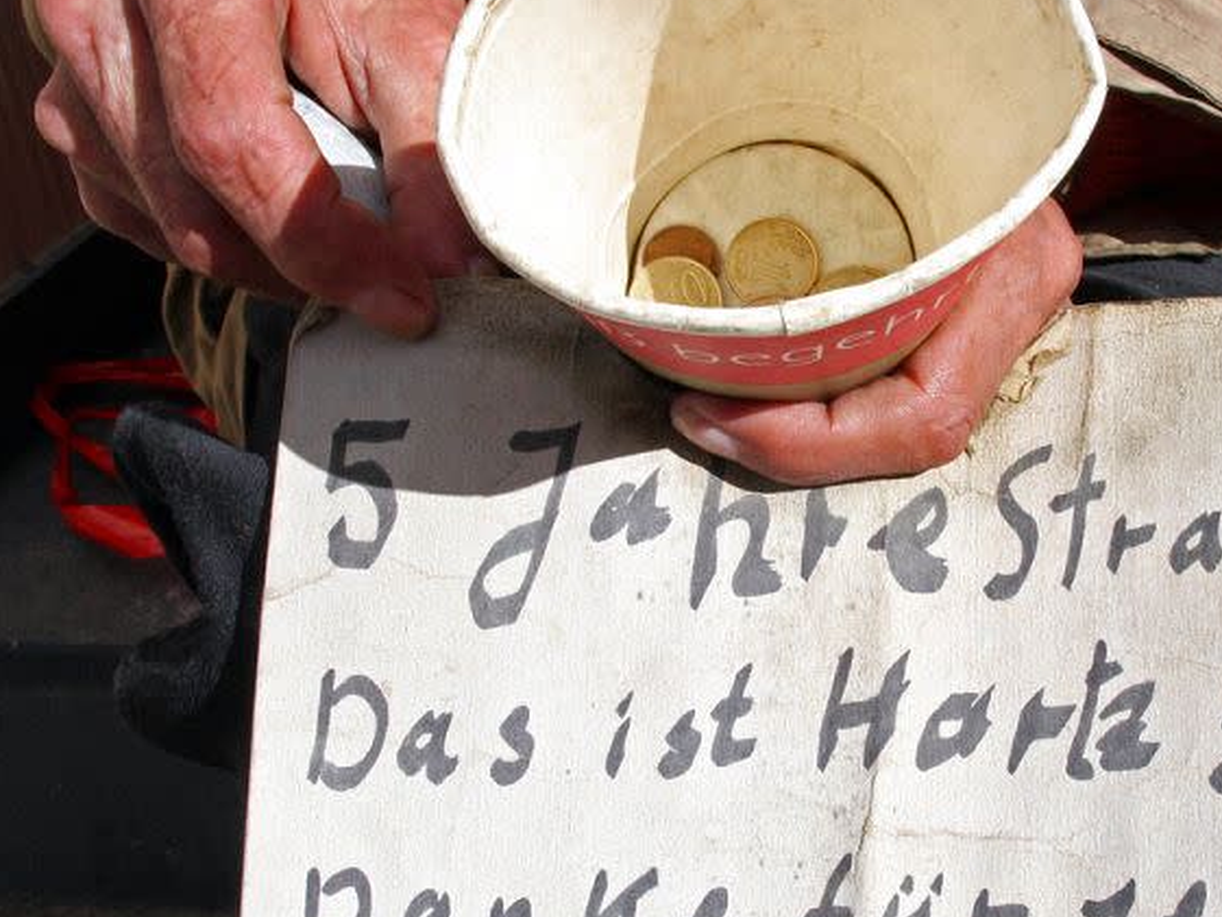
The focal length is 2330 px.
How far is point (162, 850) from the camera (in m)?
0.533
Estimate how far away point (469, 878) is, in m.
0.362
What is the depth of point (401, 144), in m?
0.370
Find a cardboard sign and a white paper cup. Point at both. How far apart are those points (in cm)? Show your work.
Cardboard sign: at (859, 741), depth: about 36.1 cm
White paper cup: at (765, 64), depth: about 36.9 cm
Difference in the image plane: about 10.8 cm
Depth difference = 36.9 - 36.1 = 0.8 cm
Straight-line distance = sqrt(difference in the image plane^2 + depth difference^2) = sqrt(10.8^2 + 0.8^2) = 10.8 cm
